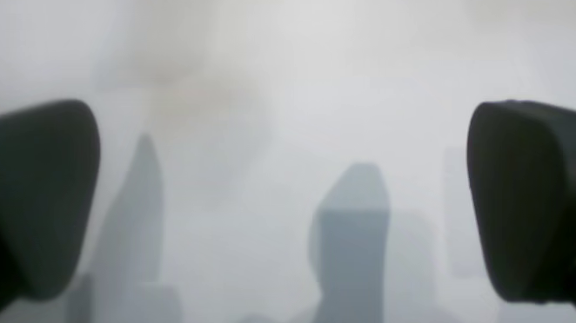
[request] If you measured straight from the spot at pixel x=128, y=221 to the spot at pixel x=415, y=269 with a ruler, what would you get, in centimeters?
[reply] Approx. 9.3 centimeters.
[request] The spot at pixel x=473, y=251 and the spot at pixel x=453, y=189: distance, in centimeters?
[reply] Approx. 2.2 centimeters.
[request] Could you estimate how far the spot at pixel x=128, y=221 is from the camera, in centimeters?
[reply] Approx. 14.2 centimeters.
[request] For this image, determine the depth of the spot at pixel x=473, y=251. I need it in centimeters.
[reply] Approx. 16.0 centimeters.
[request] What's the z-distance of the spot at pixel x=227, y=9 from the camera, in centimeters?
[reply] Approx. 14.5 centimeters.
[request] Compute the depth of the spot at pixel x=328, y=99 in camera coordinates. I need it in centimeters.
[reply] Approx. 15.1 centimeters.
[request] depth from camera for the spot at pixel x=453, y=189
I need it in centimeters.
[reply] Approx. 16.0 centimeters.
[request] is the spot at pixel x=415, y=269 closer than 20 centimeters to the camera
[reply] Yes.
